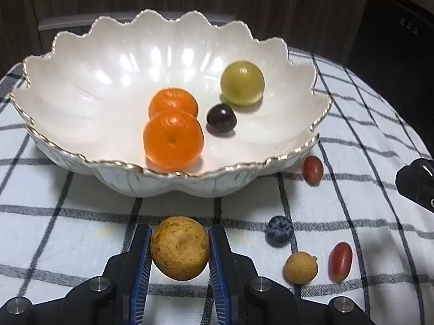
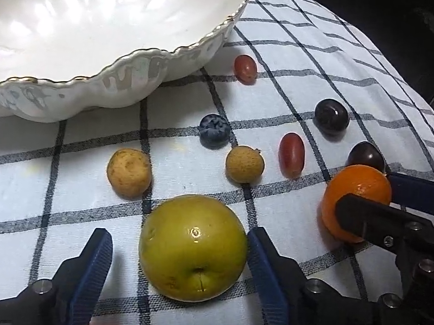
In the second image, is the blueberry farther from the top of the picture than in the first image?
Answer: no
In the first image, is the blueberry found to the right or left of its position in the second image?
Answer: right
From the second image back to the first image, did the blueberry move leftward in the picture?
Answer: no
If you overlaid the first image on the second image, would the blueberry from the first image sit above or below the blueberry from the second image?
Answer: below
